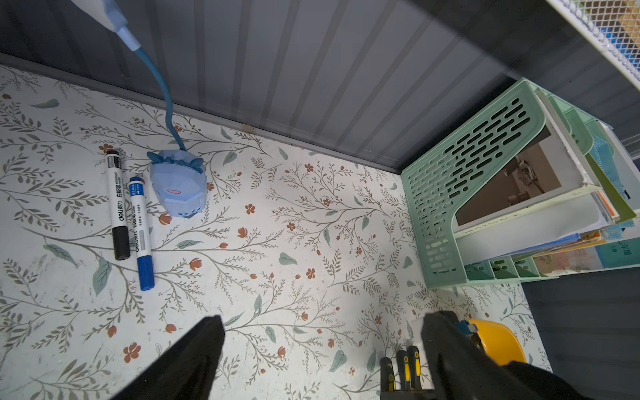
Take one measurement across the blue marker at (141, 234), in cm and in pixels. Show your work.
True size ≈ 14.0 cm
Edges: (135, 177), (148, 289)
Size in the image = √((148 - 135)² + (289 - 177)²) = 113 px
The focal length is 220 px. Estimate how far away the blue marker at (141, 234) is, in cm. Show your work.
Distance = focal length × true size / size in the image = 220 × 14.0 / 113 = 27.3 cm
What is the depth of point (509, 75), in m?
0.359
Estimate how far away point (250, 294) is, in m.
0.319
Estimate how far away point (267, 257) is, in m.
0.348
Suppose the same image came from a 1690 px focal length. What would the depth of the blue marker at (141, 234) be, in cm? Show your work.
Distance = focal length × true size / size in the image = 1690 × 14.0 / 113 = 209.4 cm
